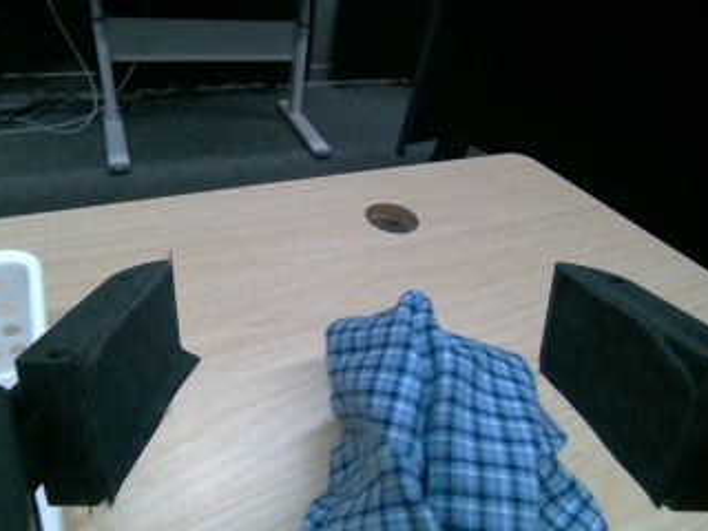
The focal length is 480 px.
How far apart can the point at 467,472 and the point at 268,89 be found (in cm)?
237.5

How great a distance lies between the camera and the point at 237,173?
1661 mm

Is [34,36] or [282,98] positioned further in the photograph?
[282,98]

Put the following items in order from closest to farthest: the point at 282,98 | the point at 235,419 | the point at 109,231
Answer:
1. the point at 235,419
2. the point at 109,231
3. the point at 282,98

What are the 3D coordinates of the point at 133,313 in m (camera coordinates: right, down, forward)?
(-0.035, 0.008, 0.074)

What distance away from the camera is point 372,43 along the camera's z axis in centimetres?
240.4

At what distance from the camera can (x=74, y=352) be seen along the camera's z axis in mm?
61

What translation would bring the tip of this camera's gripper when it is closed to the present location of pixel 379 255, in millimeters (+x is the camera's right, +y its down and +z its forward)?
(18, -15, 286)

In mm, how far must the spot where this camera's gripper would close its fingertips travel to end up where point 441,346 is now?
93

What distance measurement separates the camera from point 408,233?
0.431 m

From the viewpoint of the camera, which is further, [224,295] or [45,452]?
[224,295]

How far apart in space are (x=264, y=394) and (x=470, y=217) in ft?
0.928

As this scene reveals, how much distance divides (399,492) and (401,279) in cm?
22.1

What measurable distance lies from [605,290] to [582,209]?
0.484 meters

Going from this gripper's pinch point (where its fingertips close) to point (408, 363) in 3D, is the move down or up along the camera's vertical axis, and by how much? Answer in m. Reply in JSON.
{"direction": "down", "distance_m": 0.033}

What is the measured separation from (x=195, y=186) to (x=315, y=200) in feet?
4.021

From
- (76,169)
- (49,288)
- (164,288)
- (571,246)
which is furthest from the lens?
(76,169)

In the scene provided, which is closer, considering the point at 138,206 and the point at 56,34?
the point at 138,206

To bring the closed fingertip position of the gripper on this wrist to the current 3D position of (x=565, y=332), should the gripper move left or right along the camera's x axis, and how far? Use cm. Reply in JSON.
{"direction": "right", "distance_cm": 3.9}

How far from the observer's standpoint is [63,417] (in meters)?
0.061

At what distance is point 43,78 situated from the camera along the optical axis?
69.91 inches

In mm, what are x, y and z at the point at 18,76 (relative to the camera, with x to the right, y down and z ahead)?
(-1293, -731, 1735)

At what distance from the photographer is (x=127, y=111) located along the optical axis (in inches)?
74.51

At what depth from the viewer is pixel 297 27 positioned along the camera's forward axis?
179.9 cm

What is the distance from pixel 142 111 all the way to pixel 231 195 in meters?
1.766

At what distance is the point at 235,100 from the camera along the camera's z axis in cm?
215.4

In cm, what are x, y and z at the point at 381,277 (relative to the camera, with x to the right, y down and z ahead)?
(2.1, 0.9, 37.7)
